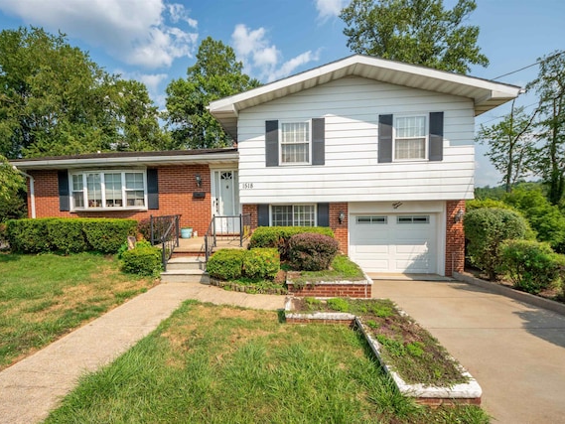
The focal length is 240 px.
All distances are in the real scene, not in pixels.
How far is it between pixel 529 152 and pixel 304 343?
1860 centimetres

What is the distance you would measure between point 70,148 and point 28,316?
20.3m

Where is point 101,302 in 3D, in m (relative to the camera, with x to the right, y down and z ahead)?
(-3.54, 1.76, 4.61)

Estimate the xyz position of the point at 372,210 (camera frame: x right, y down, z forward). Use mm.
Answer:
(2778, -61, 7734)

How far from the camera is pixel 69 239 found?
7.38 metres

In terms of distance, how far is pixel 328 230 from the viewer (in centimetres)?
713

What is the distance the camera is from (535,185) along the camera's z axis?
1469 centimetres

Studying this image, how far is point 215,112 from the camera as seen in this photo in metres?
7.36

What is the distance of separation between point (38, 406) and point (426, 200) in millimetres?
8579

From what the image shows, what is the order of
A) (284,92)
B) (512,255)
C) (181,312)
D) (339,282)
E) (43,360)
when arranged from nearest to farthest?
(43,360) < (181,312) < (339,282) < (512,255) < (284,92)

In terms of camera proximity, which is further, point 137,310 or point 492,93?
point 492,93

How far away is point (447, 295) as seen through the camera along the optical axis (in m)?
5.94

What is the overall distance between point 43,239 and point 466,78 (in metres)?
13.2

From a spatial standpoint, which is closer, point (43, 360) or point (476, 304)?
point (43, 360)

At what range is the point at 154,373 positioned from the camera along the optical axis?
2590 millimetres

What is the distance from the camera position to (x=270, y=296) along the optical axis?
5227mm

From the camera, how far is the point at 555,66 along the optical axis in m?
13.1

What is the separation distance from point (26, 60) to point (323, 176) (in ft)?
96.5

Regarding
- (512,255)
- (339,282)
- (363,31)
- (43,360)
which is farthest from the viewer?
(363,31)

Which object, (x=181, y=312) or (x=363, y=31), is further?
(x=363, y=31)

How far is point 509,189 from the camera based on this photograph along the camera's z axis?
52.0 ft

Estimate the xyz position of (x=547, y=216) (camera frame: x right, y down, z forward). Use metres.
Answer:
(8.53, 0.16, 8.30)

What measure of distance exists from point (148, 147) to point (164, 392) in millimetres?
23664
